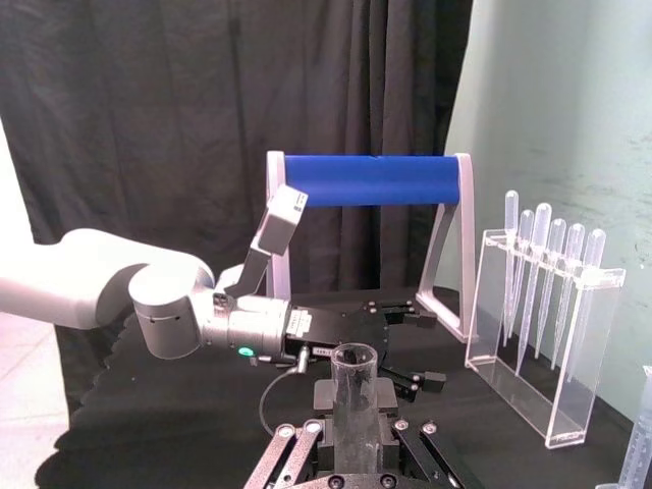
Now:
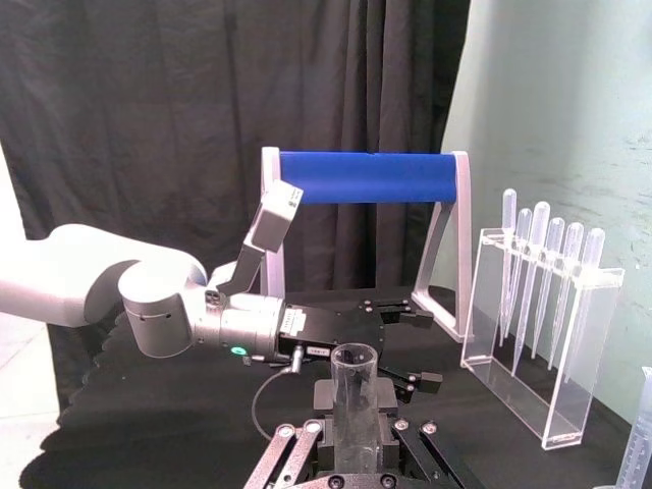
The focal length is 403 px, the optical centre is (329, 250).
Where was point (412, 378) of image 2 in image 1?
[415, 378]
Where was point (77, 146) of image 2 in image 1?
[85, 151]
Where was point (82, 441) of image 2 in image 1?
[94, 440]
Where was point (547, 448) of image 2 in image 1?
[551, 447]
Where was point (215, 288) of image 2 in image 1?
[223, 291]
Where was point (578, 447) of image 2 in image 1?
[581, 446]
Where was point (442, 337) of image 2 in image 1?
[446, 337]
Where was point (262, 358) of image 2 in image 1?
[269, 358]
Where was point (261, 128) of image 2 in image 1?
[265, 132]
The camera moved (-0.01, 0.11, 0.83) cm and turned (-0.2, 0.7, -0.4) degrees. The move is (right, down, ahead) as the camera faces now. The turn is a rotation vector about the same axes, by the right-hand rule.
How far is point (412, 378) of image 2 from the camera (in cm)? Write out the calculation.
Same point in image 1: (415, 378)
Lens distortion: small
Corrected for the turn = (415, 378) rotated by (0.2, -0.7, 0.4) degrees = (409, 377)
Shift in x = 409 − 412 = -3 px, too small to triangulate
Depth by eye ≈ 35.1 cm
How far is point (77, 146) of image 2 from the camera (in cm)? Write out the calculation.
Same point in image 1: (85, 151)
Lens distortion: small
Corrected for the turn = (85, 151) rotated by (0.2, -0.7, 0.4) degrees = (79, 147)
Shift in x = 79 − 77 = 2 px, too small to triangulate
Depth by eye ≈ 118.6 cm
